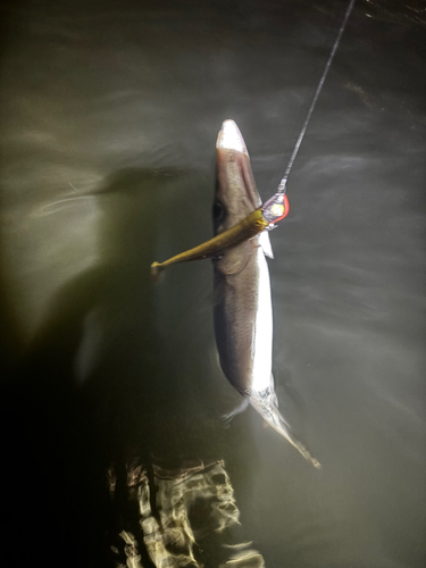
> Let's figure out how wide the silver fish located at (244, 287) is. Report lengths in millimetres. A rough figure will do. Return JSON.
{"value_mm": 36}
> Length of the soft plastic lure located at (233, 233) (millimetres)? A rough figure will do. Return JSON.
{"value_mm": 95}
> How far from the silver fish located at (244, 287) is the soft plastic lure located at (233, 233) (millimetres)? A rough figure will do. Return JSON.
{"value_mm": 49}
